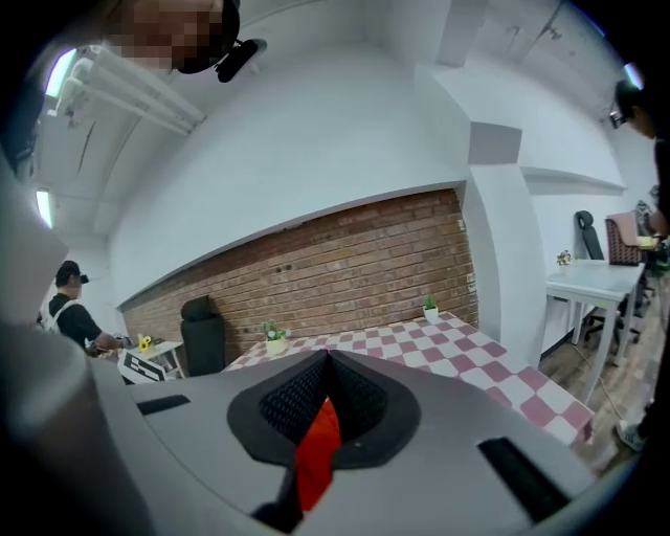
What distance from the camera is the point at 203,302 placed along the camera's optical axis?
965 mm

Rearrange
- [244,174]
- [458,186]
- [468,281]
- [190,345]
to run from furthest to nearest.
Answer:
[190,345], [244,174], [468,281], [458,186]

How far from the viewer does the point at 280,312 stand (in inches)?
38.06

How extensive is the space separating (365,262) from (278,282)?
0.536 m

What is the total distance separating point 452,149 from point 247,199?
116.6cm

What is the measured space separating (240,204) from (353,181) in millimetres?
659

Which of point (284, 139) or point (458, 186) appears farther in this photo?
point (284, 139)

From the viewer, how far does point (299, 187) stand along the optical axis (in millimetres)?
755

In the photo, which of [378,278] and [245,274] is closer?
[378,278]

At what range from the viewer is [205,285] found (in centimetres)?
108.9

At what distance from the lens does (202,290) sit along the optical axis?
43.35 inches

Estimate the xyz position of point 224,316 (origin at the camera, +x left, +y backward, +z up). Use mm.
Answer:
(808, -1066, -335)

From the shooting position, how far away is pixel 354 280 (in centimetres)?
87.0

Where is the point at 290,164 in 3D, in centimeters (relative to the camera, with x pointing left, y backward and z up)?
(21.6, -75.7, 59.4)

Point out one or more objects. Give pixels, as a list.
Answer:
- white desk (597,274)
- office chair (585,227)

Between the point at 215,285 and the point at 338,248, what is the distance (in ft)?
3.213

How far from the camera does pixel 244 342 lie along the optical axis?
1042 millimetres

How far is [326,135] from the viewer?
0.712 meters
